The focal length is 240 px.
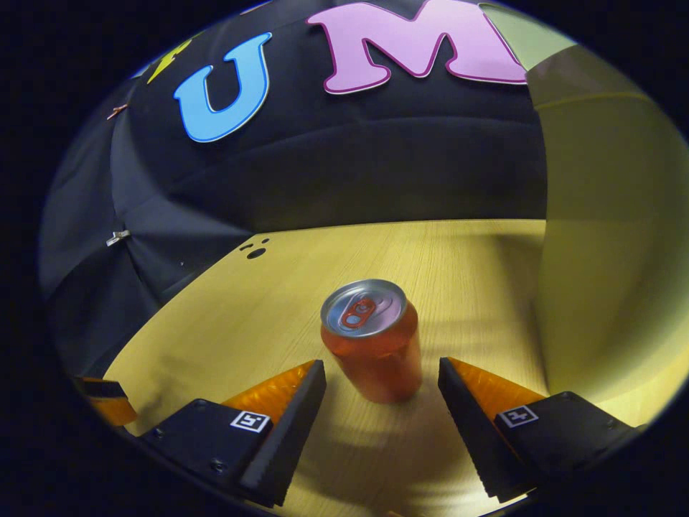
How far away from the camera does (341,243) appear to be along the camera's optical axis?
0.51 metres

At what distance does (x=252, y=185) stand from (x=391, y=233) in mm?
376

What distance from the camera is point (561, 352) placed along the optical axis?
10.5cm

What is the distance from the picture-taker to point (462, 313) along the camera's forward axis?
9.37 inches

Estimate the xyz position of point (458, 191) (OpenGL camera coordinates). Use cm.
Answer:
(21.9, 15.4, -40.1)

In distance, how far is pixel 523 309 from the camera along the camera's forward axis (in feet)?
0.68

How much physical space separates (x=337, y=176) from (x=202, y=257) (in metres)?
0.62

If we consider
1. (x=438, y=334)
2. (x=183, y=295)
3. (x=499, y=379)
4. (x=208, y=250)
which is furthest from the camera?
(x=208, y=250)

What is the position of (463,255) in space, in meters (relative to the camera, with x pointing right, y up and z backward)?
(0.192, 0.006, -0.343)

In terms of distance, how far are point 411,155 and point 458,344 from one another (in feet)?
1.17

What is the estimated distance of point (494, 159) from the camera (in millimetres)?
317

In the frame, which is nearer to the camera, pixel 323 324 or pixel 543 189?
pixel 323 324

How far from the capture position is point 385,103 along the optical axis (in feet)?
0.99

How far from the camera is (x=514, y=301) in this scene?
0.733 feet

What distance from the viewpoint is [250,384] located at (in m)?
0.22

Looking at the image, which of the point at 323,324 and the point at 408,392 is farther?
the point at 408,392

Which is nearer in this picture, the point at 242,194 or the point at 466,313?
the point at 466,313

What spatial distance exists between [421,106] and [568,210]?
30.6cm

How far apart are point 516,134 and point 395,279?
0.36m

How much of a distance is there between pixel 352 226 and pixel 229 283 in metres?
0.34

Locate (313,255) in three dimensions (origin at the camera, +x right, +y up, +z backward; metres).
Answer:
(-0.066, 0.006, -0.488)

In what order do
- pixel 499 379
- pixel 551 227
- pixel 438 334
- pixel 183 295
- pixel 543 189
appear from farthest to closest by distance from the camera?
pixel 183 295 > pixel 543 189 > pixel 438 334 > pixel 551 227 > pixel 499 379

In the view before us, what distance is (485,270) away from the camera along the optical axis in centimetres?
29.6
